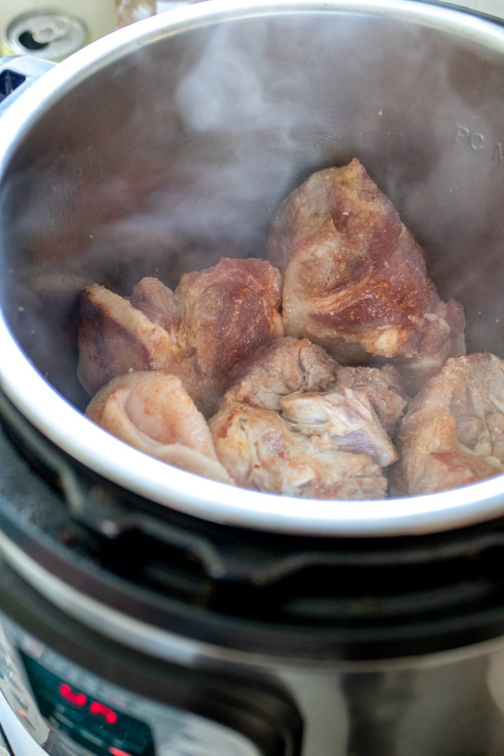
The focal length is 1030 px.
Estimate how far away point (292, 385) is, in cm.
46.0
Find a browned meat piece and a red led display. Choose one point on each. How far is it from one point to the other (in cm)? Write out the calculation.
Browned meat piece: at (359, 277), depth ≈ 49.4 cm
Red led display: at (92, 705), depth ≈ 35.4 cm
Offset across the image ≈ 19.3 cm
Depth offset = 49.4 - 35.4 = 14.0 cm
Distance = √(offset across the image² + depth offset²) = √(19.3² + 14.0²) = 23.8 cm
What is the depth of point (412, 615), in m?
0.312
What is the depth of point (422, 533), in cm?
31.4
